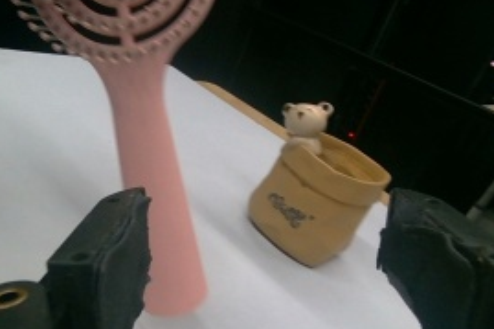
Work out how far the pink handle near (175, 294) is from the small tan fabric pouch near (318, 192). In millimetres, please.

127

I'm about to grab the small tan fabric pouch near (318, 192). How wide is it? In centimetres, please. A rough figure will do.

7

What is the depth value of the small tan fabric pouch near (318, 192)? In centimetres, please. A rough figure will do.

27

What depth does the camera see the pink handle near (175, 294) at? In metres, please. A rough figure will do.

0.19

